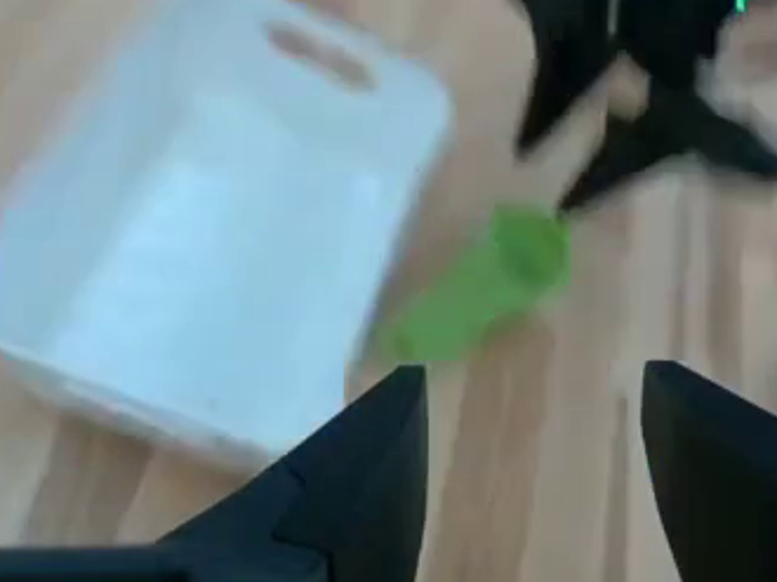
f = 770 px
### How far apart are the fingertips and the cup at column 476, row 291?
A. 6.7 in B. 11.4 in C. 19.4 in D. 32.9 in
B

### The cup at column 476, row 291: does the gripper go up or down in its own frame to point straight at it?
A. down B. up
A

